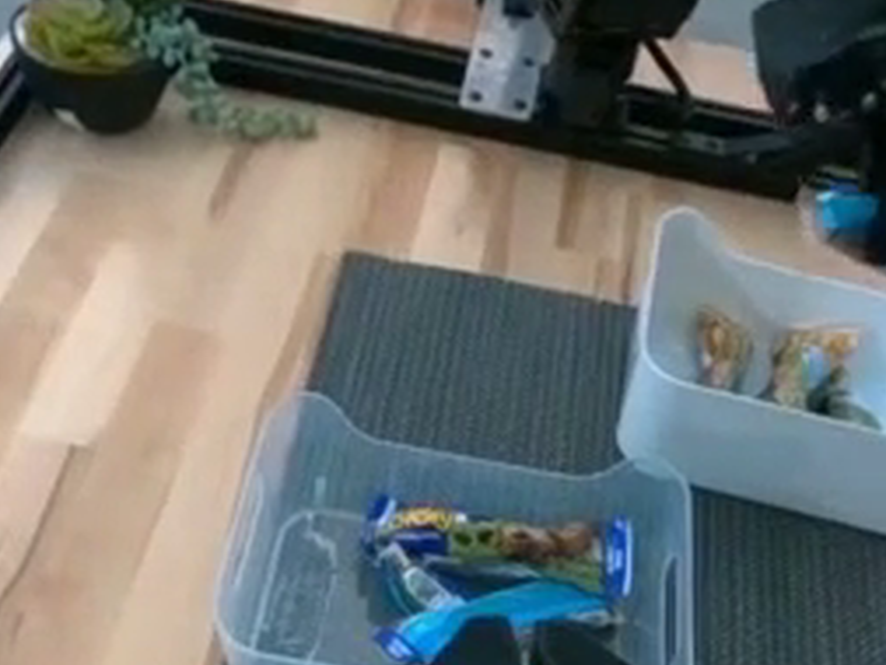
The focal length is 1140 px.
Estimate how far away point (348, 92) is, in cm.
77.5
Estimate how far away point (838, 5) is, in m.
0.441
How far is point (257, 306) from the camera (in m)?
0.662
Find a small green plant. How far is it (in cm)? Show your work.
Position in the image: (78, 26)
Edge pixels: (26, 31), (134, 31)
Size in pixels = 134 - 26 = 108 px
Physical size ≈ 6.4 cm
Depth = focal length * physical size / size in pixels = 1140 * 6.4 / 108 = 67.6 cm
